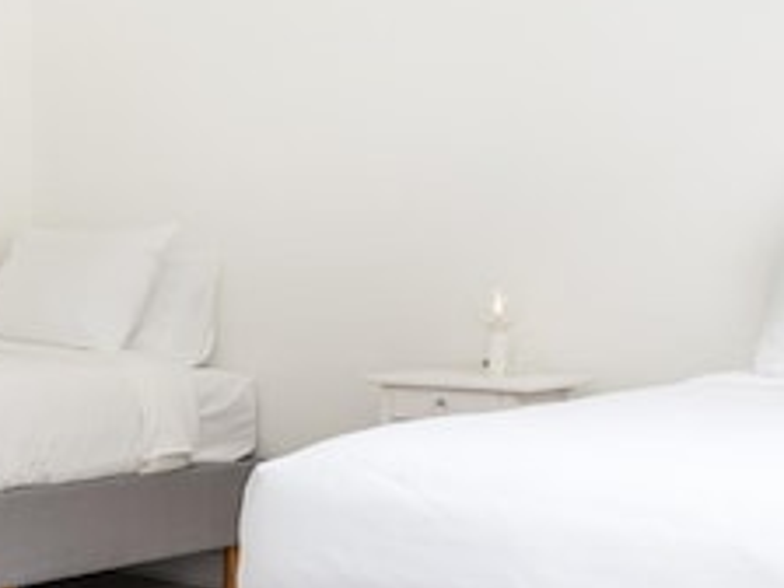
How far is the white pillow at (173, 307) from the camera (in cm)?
478.9
